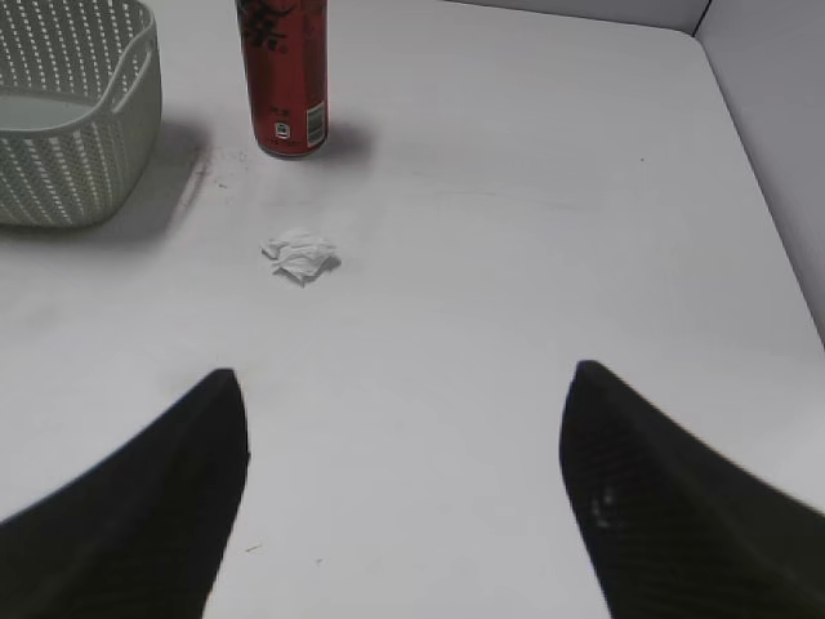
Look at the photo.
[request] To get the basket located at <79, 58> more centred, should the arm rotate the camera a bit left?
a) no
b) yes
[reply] b
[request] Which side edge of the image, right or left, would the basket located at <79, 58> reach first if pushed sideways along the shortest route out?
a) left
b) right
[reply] a
